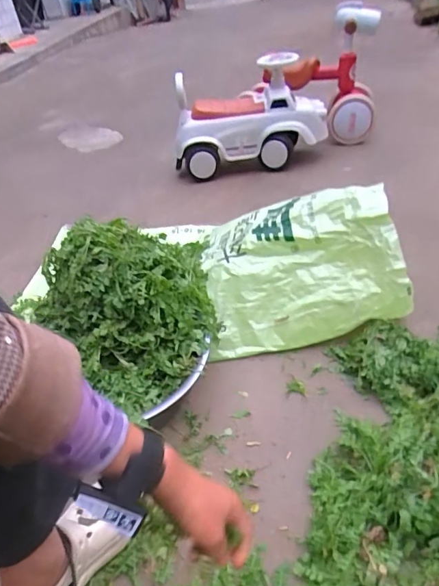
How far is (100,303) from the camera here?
29.18 inches

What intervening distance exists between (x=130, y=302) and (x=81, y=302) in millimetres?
89

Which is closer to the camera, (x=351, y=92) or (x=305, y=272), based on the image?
(x=305, y=272)

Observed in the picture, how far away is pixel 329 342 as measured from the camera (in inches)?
35.86

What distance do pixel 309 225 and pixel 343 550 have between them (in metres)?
0.592

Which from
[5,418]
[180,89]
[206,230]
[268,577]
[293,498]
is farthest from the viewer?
[180,89]

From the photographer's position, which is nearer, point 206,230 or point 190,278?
point 190,278

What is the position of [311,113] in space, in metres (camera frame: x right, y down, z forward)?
(0.330, -0.640, 1.735)

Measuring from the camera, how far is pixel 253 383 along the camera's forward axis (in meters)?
0.871

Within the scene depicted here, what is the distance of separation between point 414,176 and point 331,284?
80.2cm

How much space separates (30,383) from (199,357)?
0.469 m

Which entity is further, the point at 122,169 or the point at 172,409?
the point at 122,169

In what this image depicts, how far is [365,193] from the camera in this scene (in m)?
0.903

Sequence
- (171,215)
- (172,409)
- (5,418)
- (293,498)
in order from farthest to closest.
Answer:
1. (171,215)
2. (172,409)
3. (293,498)
4. (5,418)

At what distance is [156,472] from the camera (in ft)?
1.316

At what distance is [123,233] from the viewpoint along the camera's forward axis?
775mm

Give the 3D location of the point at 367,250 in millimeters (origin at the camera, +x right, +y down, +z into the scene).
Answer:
(276, -76, 870)

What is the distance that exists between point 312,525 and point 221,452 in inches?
7.62

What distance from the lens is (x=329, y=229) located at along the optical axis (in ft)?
2.941

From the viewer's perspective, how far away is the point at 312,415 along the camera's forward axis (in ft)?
2.634

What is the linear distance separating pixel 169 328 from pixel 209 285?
194mm

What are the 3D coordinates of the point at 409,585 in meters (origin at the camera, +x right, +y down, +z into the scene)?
(0.247, 0.379, 0.549)

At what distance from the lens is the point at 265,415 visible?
0.807 metres
